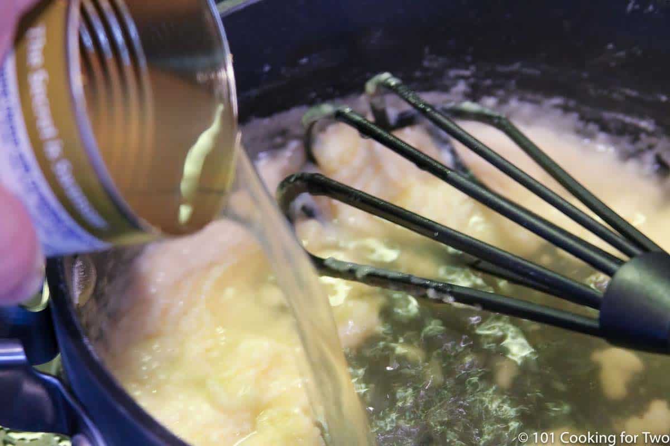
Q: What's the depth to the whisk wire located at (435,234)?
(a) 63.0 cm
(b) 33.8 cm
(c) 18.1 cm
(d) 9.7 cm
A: (b) 33.8 cm
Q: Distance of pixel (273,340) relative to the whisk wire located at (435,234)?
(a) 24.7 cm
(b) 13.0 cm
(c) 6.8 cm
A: (c) 6.8 cm
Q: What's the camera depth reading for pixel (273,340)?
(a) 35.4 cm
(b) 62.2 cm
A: (a) 35.4 cm
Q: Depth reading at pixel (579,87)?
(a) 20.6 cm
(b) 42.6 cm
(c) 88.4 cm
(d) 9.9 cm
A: (b) 42.6 cm
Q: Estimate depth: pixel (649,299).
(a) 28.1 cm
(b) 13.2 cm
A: (a) 28.1 cm
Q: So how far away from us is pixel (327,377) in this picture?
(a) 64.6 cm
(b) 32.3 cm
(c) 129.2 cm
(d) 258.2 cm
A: (b) 32.3 cm
